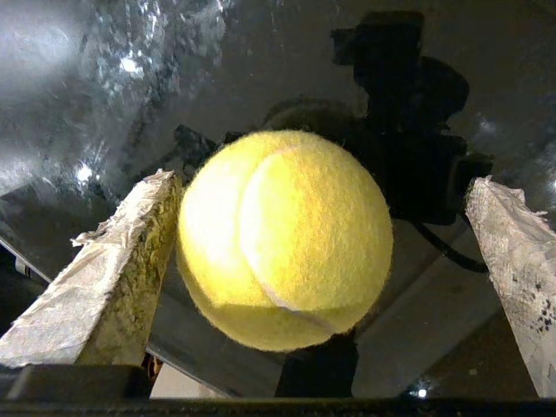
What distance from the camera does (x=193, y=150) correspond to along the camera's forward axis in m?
0.15

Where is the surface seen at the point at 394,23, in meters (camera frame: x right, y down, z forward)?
(0.038, -0.061, 0.121)

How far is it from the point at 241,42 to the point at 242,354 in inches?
5.48

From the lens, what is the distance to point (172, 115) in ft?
0.49

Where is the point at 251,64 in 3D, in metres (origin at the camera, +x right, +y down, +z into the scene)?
(-0.010, -0.052, 0.136)

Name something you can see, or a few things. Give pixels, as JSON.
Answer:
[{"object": "tennis ball", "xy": [285, 240]}]

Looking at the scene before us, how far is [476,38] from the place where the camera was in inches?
4.60

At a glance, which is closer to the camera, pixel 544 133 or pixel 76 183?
pixel 544 133

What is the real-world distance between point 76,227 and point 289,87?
12.2 centimetres

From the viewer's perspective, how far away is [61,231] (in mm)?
183

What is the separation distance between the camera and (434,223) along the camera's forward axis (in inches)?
5.58

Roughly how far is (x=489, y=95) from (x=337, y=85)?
5.1cm

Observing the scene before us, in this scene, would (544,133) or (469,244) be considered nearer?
(544,133)

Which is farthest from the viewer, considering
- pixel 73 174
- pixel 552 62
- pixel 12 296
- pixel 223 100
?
pixel 12 296

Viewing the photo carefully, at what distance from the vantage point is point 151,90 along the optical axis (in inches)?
5.83

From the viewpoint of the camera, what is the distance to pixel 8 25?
152 mm

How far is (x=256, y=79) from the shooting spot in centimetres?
13.7

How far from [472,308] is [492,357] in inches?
1.03
